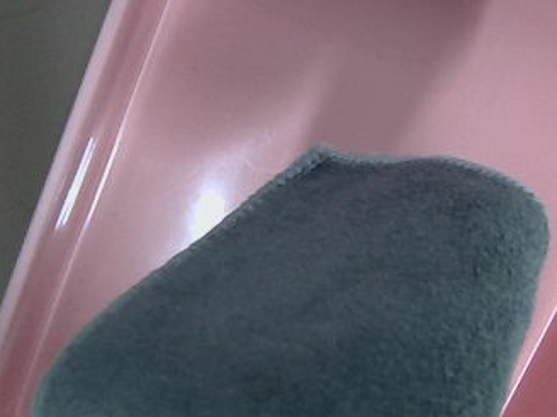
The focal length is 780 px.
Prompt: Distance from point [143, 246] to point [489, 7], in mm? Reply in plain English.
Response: Point [489, 7] and point [143, 246] sit about 182 millimetres from each other.

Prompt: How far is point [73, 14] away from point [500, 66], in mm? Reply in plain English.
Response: The estimated distance from point [500, 66] to point [73, 14] is 179 millimetres.

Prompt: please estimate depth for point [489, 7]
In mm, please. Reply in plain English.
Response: The photo places point [489, 7] at a depth of 325 millimetres.

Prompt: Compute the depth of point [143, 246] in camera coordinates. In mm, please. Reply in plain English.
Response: From the viewpoint of this photo, point [143, 246] is 351 millimetres away.

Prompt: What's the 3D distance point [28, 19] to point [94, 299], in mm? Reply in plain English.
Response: The distance of point [28, 19] from point [94, 299] is about 123 millimetres.

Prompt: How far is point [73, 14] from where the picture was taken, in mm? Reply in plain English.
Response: Point [73, 14] sits 317 millimetres from the camera.

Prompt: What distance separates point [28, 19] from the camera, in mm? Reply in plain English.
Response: The camera sees point [28, 19] at a depth of 317 millimetres.

